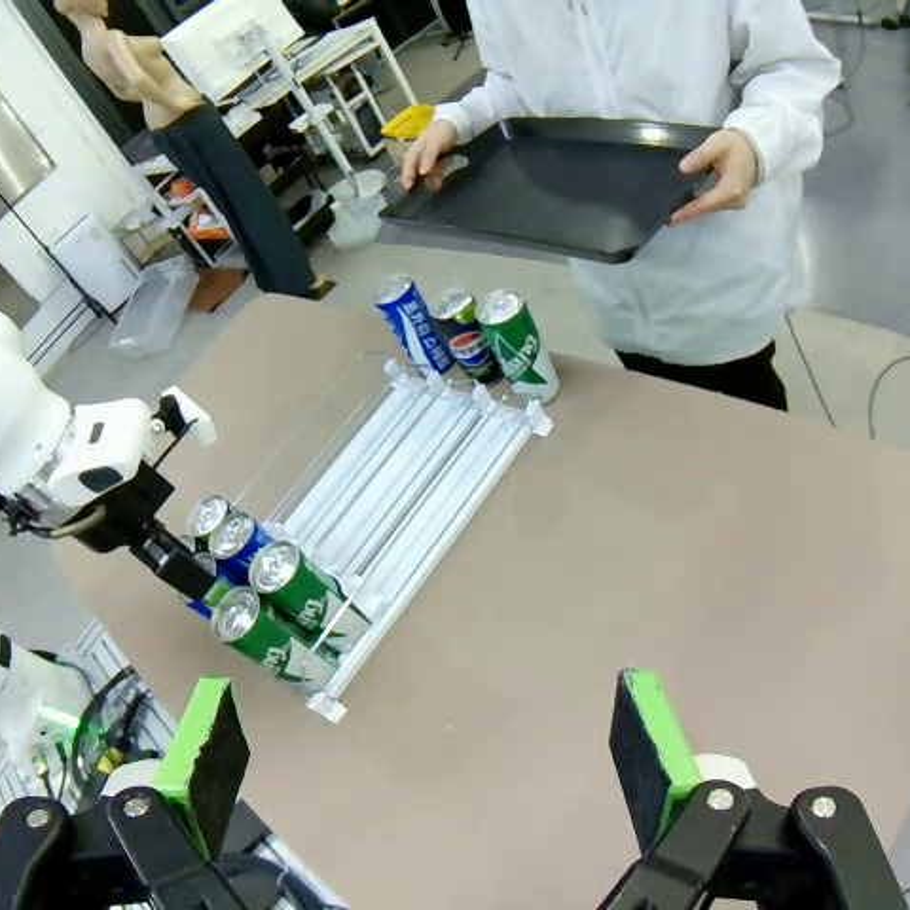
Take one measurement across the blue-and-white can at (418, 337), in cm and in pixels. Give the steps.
Physical size ≈ 13.5 cm
Edge pixels: (386, 279), (439, 373)
Size in pixels = √((439 - 386)² + (373 - 279)²) = 108 px
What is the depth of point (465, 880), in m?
0.487
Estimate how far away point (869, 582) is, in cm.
49.0
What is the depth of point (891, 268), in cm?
174.2
